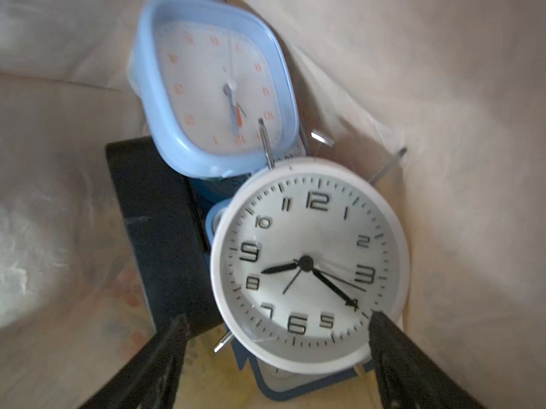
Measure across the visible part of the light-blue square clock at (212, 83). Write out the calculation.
Real size ≈ 8.8 cm
Edge pixels: (141, 99), (287, 67)
Size in pixels = √((287 − 141)² + (99 − 67)²) = 149 px
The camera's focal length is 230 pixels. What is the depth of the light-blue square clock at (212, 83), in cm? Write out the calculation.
Depth = focal length × real size ÷ size in pixels = 230 × 8.8 ÷ 149 = 13.6 cm
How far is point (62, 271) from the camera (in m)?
0.18
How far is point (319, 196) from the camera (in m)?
0.12
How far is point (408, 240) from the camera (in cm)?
11.4
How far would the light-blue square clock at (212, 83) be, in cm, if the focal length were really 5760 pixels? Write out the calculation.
Depth = focal length × real size ÷ size in pixels = 5760 × 8.8 ÷ 149 = 340.2 cm
